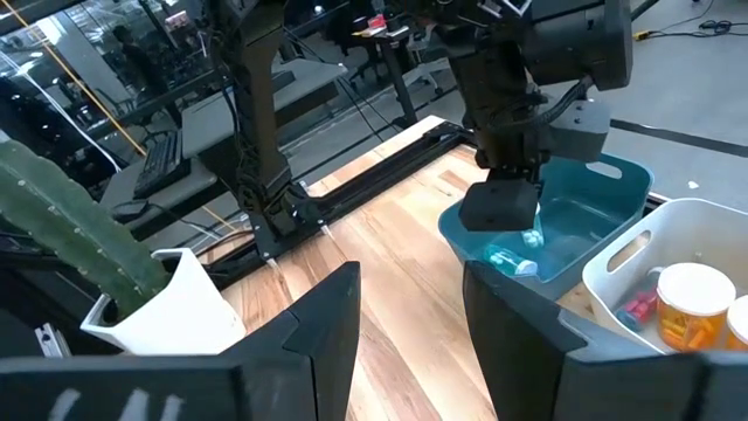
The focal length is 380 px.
* **sideways move to the white cap at <694, 287>:** right by 231 millimeters
* **sideways offset of the white bin at <694, 229> from fingertips:** right by 275 millimeters
* **wrist-cam vertical offset from the gripper's centerline to the white cap at <694, 287>:** down by 101 millimeters
* **distance camera to the white cap at <694, 287>:** 289 millimeters
